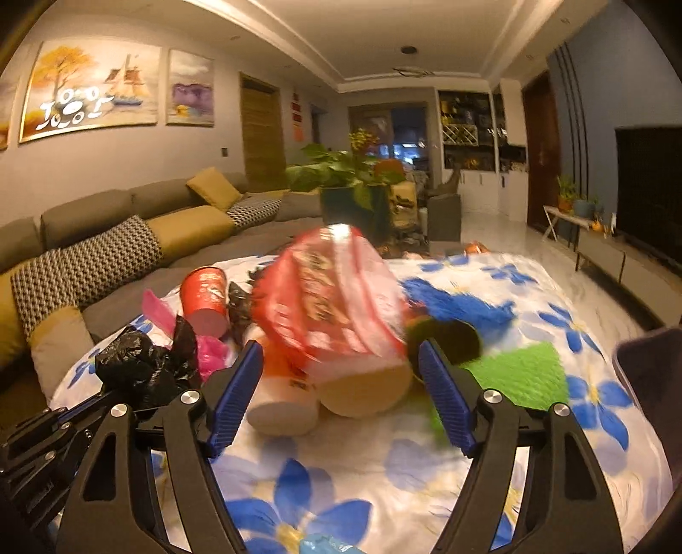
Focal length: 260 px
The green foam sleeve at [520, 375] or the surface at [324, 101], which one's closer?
The green foam sleeve at [520, 375].
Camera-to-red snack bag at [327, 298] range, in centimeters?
19.1 cm.
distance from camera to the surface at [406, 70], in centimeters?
270.9 cm.
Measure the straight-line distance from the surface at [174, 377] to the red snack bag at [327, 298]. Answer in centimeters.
12.0 cm.
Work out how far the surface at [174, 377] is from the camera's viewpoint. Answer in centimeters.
12.8 cm.
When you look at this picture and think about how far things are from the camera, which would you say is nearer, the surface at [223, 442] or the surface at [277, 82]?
The surface at [223, 442].
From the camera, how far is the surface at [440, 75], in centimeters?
343.2 cm.
